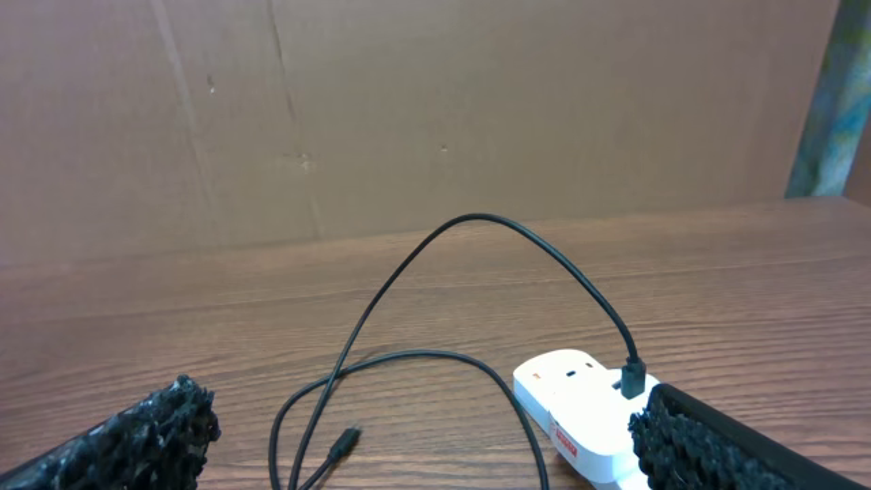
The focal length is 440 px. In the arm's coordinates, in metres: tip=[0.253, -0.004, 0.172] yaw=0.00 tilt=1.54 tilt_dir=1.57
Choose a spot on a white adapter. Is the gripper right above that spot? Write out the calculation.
White adapter: at (596, 455)
Going straight down, the gripper lands: below the image
Error right in the image ≈ 0.074 m
Error up in the image ≈ 0.089 m
Image right, in the arm's axes = (cos(yaw), sin(yaw)) = (cos(0.00), sin(0.00)) = (1.000, 0.000)
Image up, in the arm's axes = (-sin(yaw), cos(yaw)) = (0.000, 1.000)
Move = error right * image right + error up * image up = 0.074 * (1.000, 0.000) + 0.089 * (0.000, 1.000) = (0.074, 0.089) m
Target = tip + move = (0.253, -0.004) + (0.074, 0.089) = (0.327, 0.085) m
Distance to move = sqrt(0.074^2 + 0.089^2) = 0.116 m
Lined up (within 0.02 m)? 0.116 >= 0.02, so no
